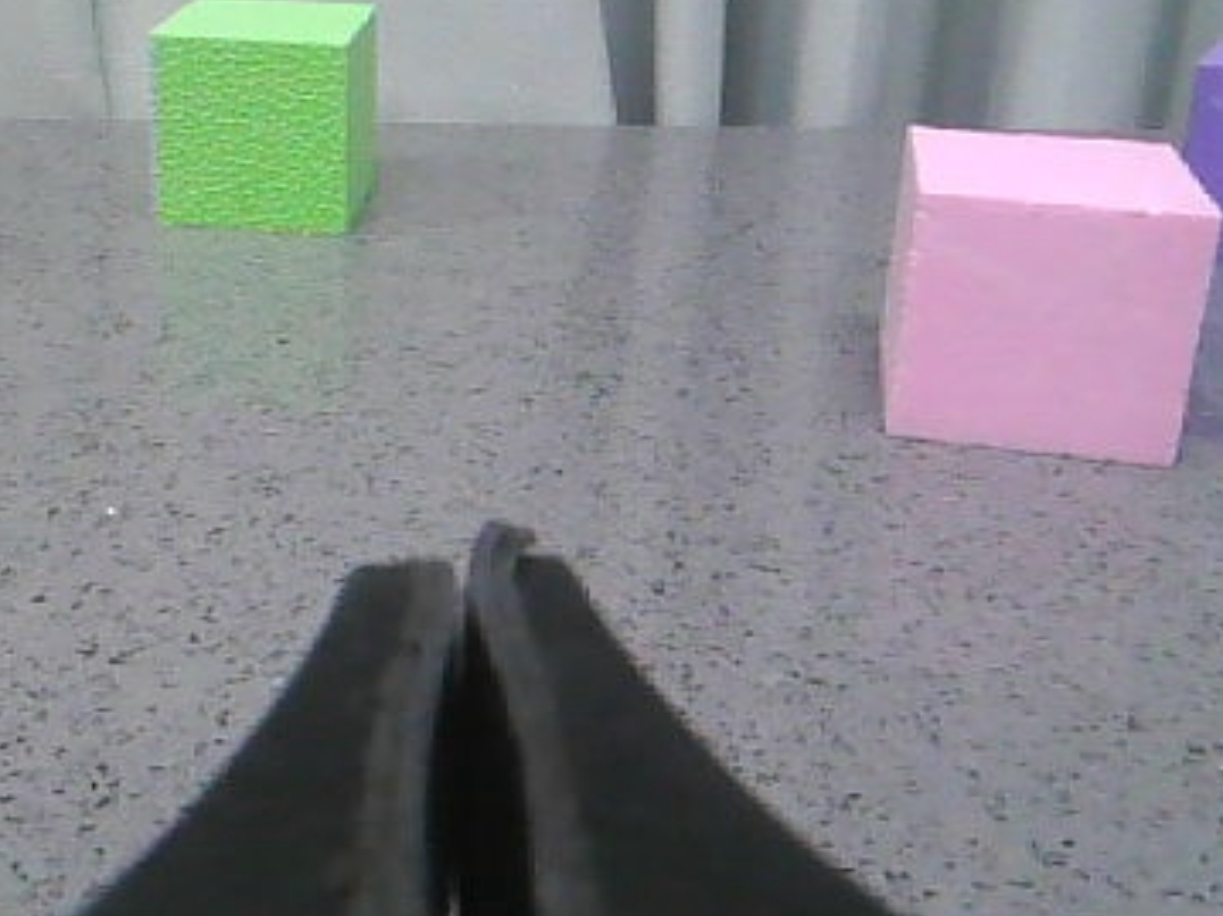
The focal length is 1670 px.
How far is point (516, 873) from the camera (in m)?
0.086
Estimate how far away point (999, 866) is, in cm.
24.7
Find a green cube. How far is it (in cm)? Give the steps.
Location: (267, 83)
Endpoints: (264, 1), (264, 229)
Apparent size = 229 − 1 = 228 px
Physical size ≈ 7.3 cm
Depth = focal length × physical size ÷ apparent size = 1670 × 7.3 ÷ 228 = 53.5 cm
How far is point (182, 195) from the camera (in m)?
0.512
